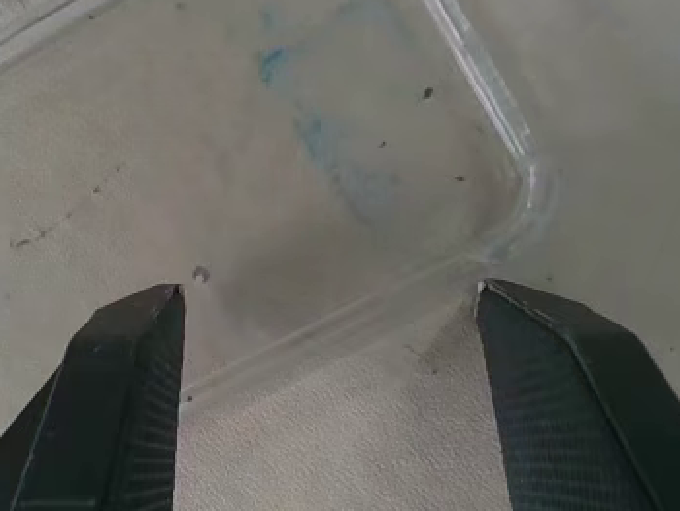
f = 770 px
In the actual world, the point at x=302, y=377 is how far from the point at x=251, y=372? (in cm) 0.7 centimeters
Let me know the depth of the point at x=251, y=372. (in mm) 105 millimeters
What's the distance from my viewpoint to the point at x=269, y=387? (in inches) 4.1 inches
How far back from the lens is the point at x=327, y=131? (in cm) 10.7 centimeters
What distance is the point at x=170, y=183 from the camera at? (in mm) 108 millimeters
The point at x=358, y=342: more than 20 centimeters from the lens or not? No
